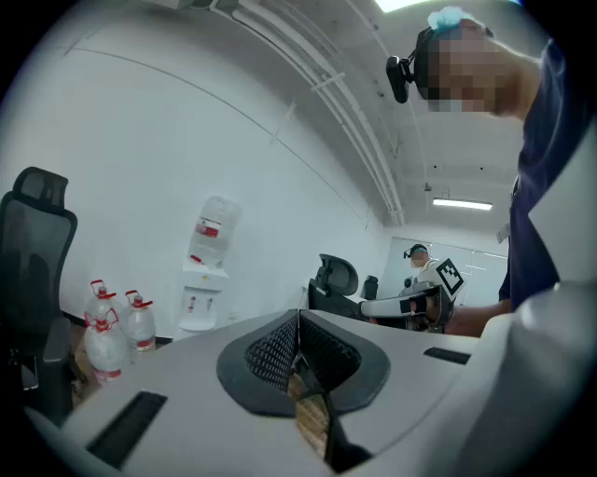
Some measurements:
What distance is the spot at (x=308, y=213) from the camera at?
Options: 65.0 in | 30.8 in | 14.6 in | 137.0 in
65.0 in
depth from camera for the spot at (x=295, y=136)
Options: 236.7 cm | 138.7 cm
138.7 cm
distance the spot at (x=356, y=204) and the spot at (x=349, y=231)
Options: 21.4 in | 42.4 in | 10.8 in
21.4 in
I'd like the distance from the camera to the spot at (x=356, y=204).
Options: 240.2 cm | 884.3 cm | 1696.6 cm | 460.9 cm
240.2 cm
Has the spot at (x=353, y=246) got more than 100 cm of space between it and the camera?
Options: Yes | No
Yes
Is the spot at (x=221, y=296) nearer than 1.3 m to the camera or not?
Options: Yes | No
Yes
